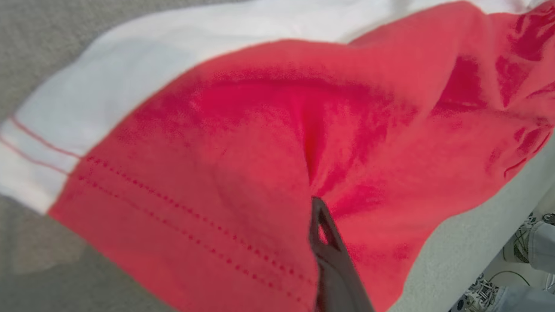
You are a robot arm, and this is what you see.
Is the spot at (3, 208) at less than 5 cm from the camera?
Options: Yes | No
No
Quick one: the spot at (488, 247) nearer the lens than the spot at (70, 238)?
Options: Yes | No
No
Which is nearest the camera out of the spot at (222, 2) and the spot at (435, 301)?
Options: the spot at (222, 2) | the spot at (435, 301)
the spot at (222, 2)
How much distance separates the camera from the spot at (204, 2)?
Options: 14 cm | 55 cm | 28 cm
14 cm
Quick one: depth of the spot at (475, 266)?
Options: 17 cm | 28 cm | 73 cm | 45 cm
28 cm
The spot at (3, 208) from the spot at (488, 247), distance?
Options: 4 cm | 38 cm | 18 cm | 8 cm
38 cm
